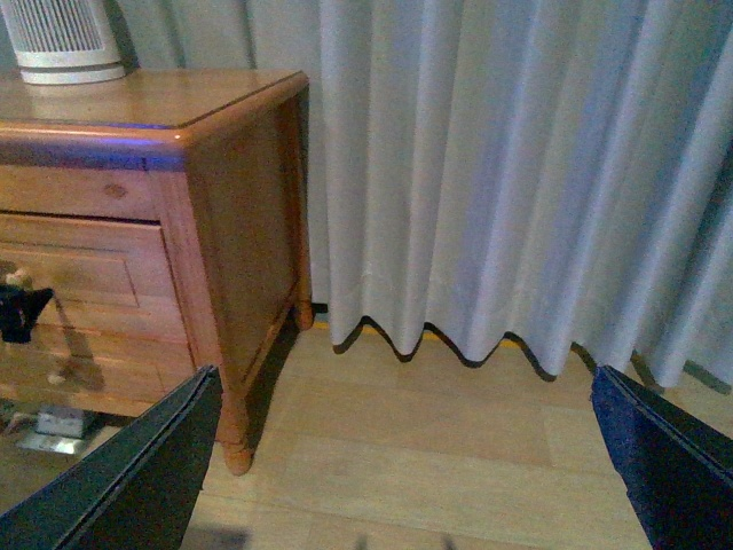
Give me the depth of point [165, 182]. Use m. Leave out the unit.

0.42

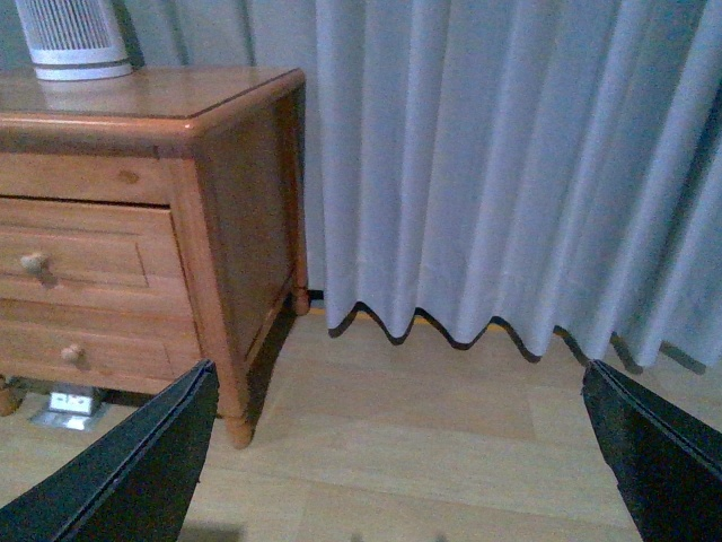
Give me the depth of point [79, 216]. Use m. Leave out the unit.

0.47

